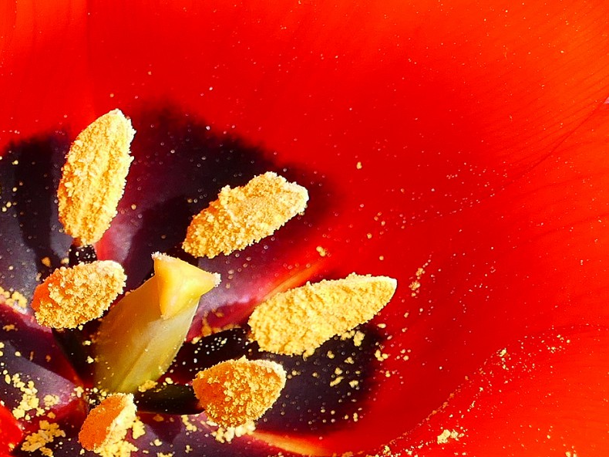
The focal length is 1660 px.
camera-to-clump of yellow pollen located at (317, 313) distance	15 centimetres
